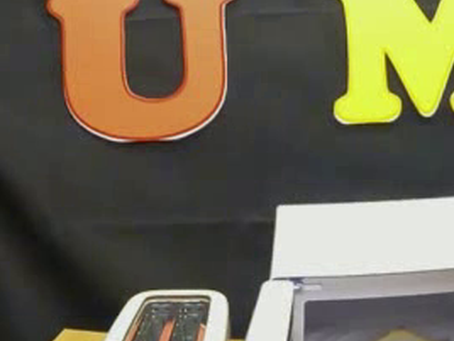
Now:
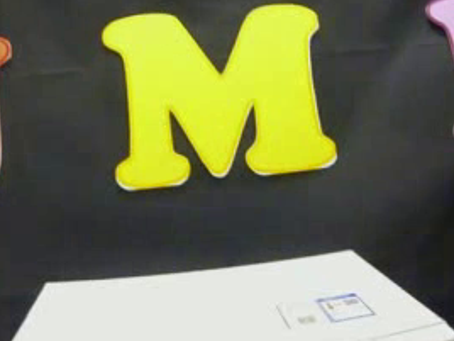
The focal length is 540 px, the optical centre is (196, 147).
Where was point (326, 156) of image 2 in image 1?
out of view
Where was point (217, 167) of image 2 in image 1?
[425, 107]
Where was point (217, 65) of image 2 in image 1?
[427, 14]
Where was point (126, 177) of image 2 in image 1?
[343, 112]
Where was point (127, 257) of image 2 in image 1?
[341, 186]
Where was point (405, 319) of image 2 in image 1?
out of view
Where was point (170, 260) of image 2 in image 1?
[377, 195]
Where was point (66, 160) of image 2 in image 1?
[286, 94]
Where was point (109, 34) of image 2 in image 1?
out of view
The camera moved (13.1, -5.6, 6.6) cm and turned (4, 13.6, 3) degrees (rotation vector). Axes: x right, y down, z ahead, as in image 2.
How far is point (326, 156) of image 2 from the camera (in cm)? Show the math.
In image 1: out of view, so can't triangulate
Estimated depth: about 80.7 cm
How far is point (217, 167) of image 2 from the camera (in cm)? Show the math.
In image 1: (425, 107)
Lens distortion: too large to triangulate
Estimated depth: about 79.1 cm
